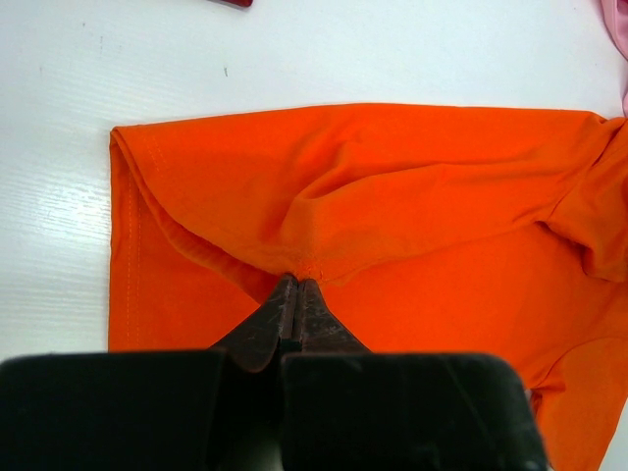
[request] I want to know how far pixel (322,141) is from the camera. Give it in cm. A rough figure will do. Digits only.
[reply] 30
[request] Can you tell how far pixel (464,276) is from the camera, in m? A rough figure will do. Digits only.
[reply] 0.36
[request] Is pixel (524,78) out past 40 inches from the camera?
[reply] no
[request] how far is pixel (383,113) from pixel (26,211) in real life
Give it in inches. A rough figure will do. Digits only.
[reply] 11
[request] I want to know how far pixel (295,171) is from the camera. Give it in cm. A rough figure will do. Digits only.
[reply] 29
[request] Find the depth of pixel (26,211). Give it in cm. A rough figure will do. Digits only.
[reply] 23
